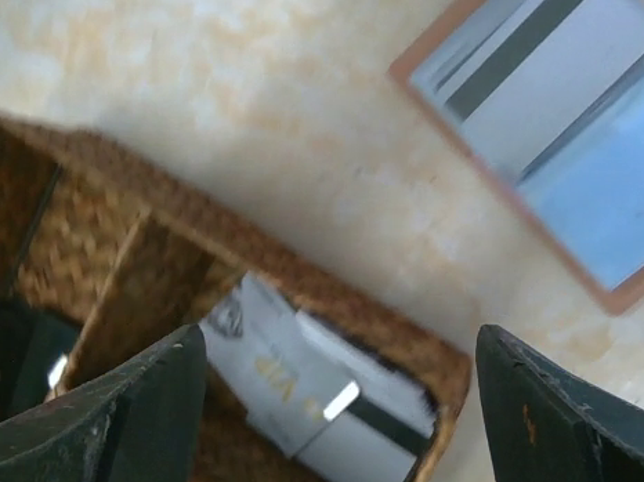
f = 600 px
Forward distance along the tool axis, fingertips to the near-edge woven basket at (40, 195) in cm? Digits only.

16.6

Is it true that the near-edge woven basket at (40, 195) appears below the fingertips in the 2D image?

no

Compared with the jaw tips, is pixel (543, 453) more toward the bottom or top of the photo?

bottom

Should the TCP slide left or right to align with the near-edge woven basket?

left

